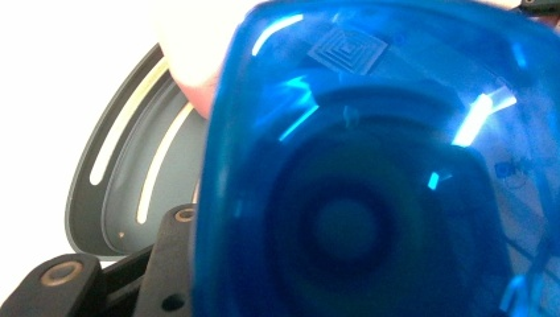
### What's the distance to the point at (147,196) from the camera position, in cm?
About 22 cm.

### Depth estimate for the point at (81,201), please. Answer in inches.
About 7 in.

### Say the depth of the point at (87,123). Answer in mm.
About 237 mm.

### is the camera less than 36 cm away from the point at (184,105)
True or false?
True.

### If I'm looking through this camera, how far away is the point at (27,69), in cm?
About 25 cm.

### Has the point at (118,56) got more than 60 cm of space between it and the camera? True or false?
False.

